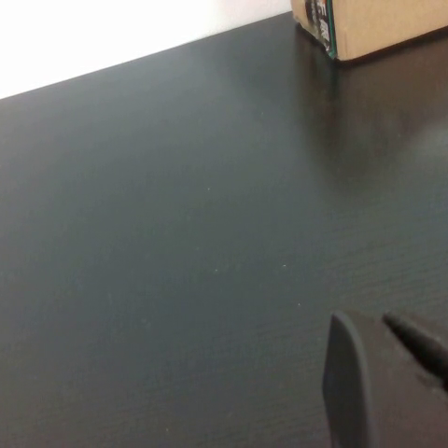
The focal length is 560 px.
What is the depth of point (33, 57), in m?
0.567
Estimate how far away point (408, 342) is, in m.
0.095
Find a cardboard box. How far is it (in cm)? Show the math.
Position in the image: (378, 22)
Edge pixels: (305, 30), (437, 30)
Span in pixels = 437 - 305 = 132 px
Actual span: about 10.1 cm
Distance = focal length * actual span / span in pixels = 560 * 10.1 / 132 = 42.8 cm
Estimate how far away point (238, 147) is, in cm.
40.4
